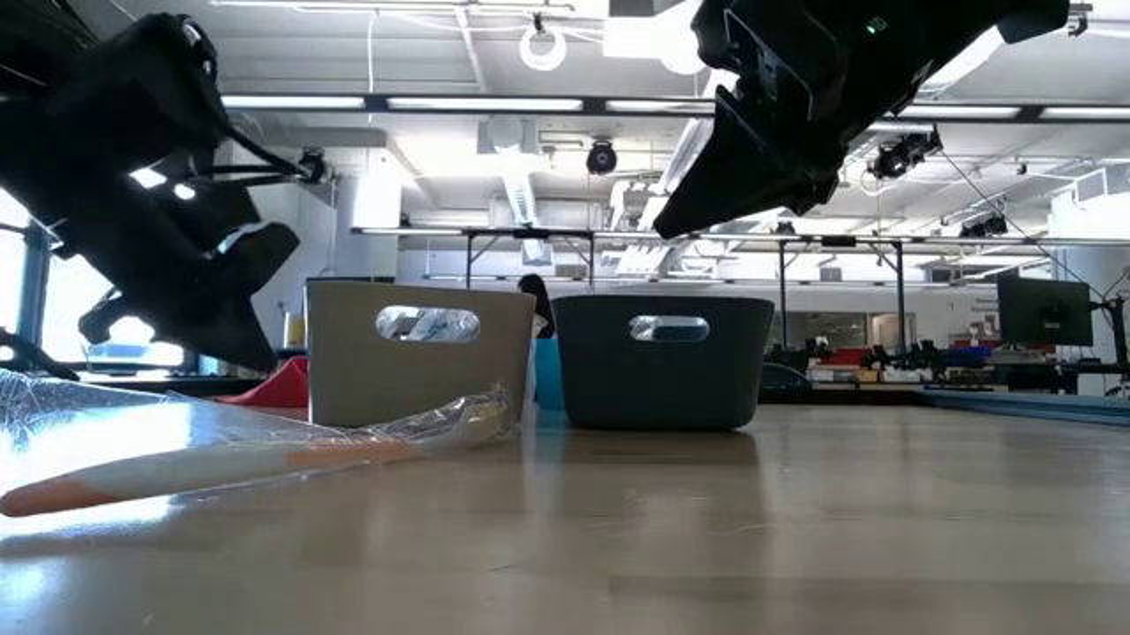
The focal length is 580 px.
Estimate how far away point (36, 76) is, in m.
0.319
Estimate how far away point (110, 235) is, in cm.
33.5
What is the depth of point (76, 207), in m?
0.328
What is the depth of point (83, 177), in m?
0.326
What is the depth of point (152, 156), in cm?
32.6
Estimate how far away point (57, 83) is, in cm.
29.9
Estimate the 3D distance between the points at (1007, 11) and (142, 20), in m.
0.445
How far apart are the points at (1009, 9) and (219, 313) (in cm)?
46.8
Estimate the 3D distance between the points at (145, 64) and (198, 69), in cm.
4.3
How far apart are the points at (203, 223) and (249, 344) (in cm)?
8.9
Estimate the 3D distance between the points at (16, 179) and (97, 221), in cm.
4.0
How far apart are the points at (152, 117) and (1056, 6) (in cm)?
44.9
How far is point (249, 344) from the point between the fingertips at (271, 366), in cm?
3.1
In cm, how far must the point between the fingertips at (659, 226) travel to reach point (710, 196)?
3.4
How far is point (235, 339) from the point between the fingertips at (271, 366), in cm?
4.5
